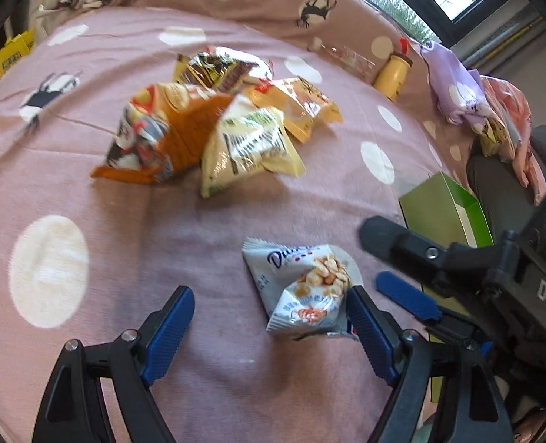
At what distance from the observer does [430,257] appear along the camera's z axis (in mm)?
71

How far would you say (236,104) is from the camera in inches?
7.99

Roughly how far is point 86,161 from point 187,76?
0.325ft

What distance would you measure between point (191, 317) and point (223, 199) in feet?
0.270

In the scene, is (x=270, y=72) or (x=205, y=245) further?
(x=270, y=72)

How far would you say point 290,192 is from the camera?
184mm

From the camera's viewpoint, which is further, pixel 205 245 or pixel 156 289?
pixel 205 245

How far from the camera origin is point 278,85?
0.662 feet

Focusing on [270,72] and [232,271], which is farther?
[270,72]

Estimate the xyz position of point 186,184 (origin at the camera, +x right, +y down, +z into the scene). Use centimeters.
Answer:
(-6.0, -2.6, 14.7)

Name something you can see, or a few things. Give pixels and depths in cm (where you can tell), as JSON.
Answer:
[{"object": "yellow bottle", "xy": [393, 76], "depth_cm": 42.0}, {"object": "clear bottle", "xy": [347, 57]}, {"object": "open green box", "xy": [443, 205], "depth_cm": 19.5}, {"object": "orange panda bag", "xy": [155, 143], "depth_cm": 9.1}, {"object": "white snack packet", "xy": [303, 287], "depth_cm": 11.2}, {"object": "pink dotted bedspread", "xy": [88, 172], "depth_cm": 11.6}]

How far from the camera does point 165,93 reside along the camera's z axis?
112mm

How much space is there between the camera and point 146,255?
118 millimetres

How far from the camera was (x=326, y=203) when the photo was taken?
0.197 metres

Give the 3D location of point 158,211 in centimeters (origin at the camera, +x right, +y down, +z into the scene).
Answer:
(-7.3, -0.7, 13.2)

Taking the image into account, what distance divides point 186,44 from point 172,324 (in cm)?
30.5

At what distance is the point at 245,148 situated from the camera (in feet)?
0.491

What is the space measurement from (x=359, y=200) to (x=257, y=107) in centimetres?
14.0
